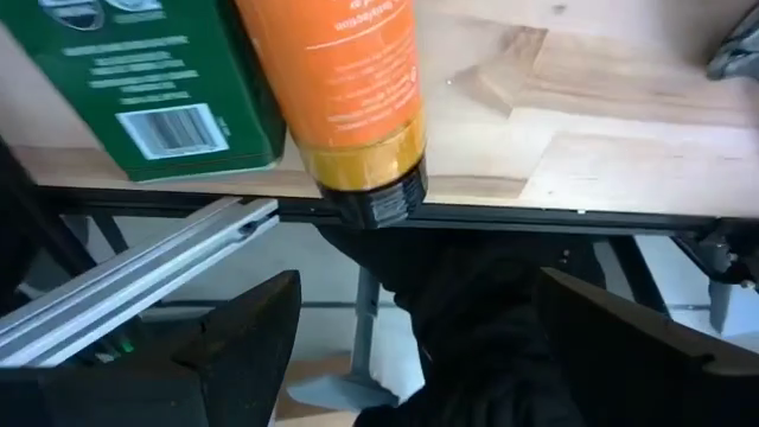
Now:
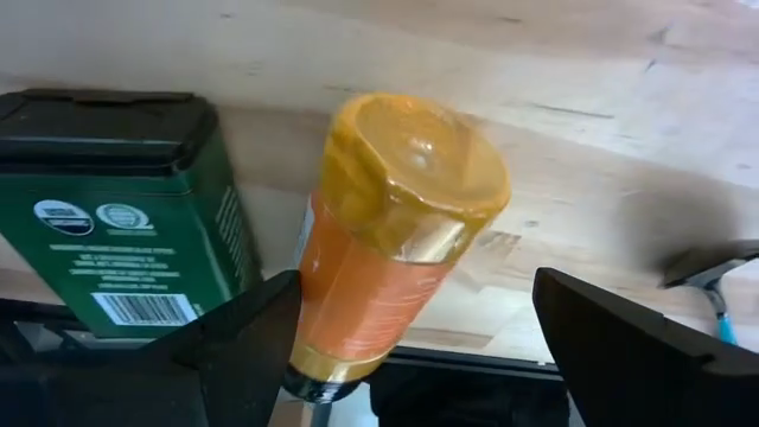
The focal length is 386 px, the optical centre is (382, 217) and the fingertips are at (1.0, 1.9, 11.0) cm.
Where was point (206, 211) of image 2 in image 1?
out of view
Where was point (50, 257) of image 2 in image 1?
[67, 68]
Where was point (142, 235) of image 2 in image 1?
[151, 19]
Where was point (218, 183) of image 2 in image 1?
out of view
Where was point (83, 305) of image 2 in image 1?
[112, 134]
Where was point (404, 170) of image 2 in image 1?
out of view
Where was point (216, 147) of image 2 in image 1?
out of view
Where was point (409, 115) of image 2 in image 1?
out of view
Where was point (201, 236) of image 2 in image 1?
[210, 12]
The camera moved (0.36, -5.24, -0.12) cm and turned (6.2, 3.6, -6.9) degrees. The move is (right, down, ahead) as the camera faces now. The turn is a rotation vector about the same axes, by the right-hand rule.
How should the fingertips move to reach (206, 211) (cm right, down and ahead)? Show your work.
Same point in image 1: out of view, so can't triangulate
Depth ≈ 10.1 cm
Right of the camera = (x - centre x) * depth / focal length = (206 - 382) * 10.1 / 386 = -4.6 cm
Down from the camera = (y - centre y) * depth / focal length = (211 - 217) * 10.1 / 386 = -0.2 cm
Offset = (right, down, depth) - fingertips = (-4.6, -0.2, 10.1) - (1.0, 1.9, 11.0) = (-5.6, -2.1, -0.9) cm
Is that point where the fingertips would close? no
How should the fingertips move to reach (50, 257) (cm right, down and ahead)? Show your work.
Same point in image 1: (67, 68)
Lens distortion: small
Corrected for the turn = (67, 68) rotated by (-6.2, -3.6, 6.9) degrees = (57, 70)
Shift in y = 70 - 257 = -187 px
Pixels from centre = 70 - 217 = -147 px
Depth = (focal length * move down - pixels from centre * move ahead) / shift = (386 * (-5.24) - (-147) * (-0.12)) / (-187) = (-2022.64 - 17.64) / (-187) = -2040.28 / (-187) = 10.9 cm
Right of the camera = (x - centre x) * depth / focal length = (50 - 382) * 10.9 / 386 = -9.4 cm
Down from the camera = (y - centre y) * depth / focal length = (257 - 217) * 10.9 / 386 = 1.1 cm
Offset = (right, down, depth) - fingertips = (-9.4, 1.1, 10.9) - (1.0, 1.9, 11.0) = (-10.4, -0.8, -0.1) cm
Is that point where the fingertips would close? no
